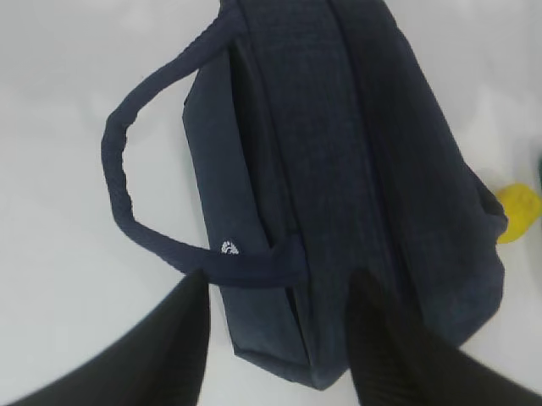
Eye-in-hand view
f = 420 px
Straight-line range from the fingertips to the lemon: 36.5 cm.
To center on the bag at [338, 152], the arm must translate right.
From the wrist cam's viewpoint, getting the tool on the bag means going up.
